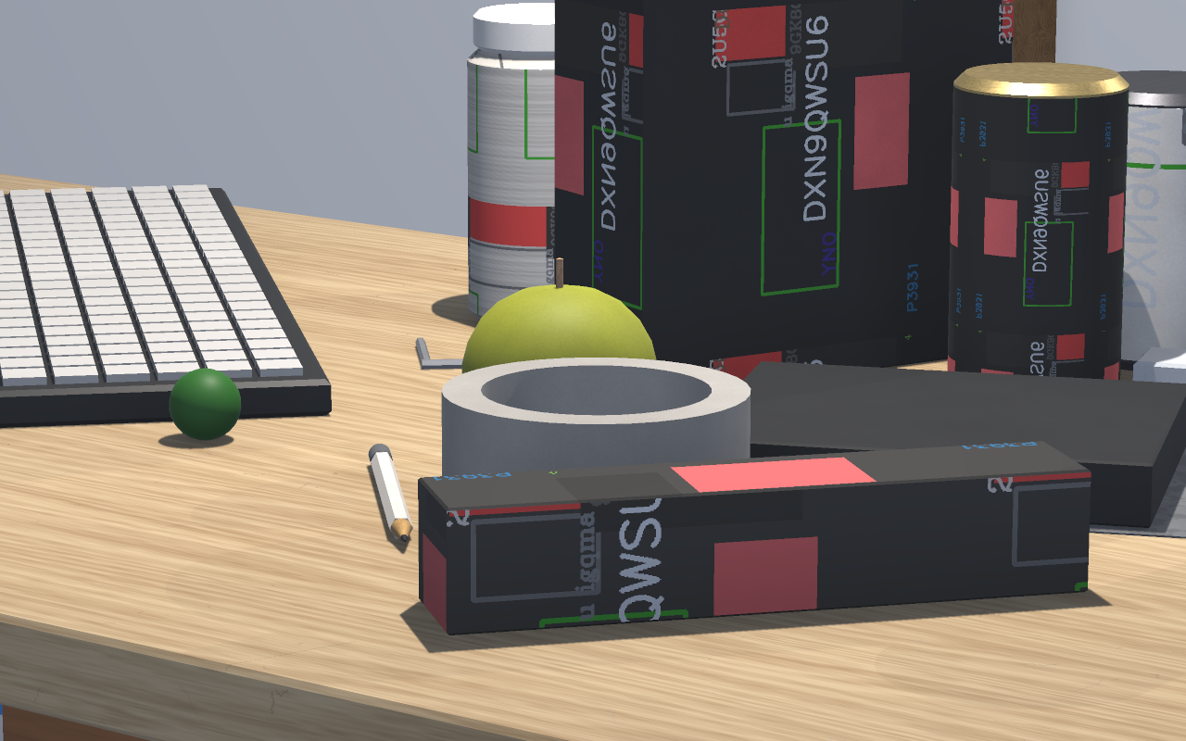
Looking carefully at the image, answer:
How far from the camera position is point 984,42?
5.233 feet

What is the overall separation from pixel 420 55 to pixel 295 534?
3.133 metres

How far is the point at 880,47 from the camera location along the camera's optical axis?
1570 millimetres

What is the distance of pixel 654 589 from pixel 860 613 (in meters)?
0.065

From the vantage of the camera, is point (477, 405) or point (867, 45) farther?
point (867, 45)

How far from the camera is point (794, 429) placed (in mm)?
1396

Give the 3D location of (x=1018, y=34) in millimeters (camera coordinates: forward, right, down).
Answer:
(4177, 437, -345)

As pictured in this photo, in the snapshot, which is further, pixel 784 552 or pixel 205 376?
pixel 205 376

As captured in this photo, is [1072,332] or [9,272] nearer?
[1072,332]

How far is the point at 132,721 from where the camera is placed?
1.221 meters

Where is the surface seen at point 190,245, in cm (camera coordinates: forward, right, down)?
(176.4, -17.5, -5.4)

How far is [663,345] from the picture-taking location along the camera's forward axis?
1.542m

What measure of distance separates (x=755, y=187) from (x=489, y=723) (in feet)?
1.488

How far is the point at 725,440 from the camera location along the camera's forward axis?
4.301 ft

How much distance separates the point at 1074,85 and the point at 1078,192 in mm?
40

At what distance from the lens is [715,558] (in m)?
1.242

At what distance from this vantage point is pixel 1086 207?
1.518 metres
